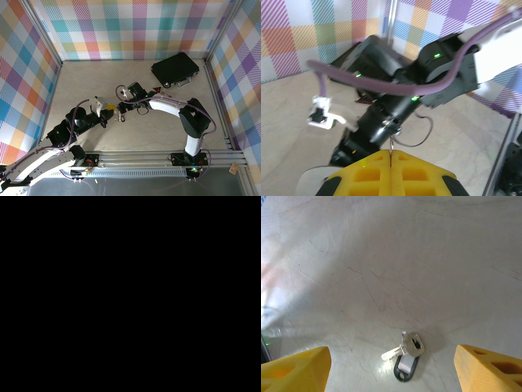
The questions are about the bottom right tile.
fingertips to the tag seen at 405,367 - 0.095 m
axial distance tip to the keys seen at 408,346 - 0.063 m
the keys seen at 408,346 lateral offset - Right 0.019 m
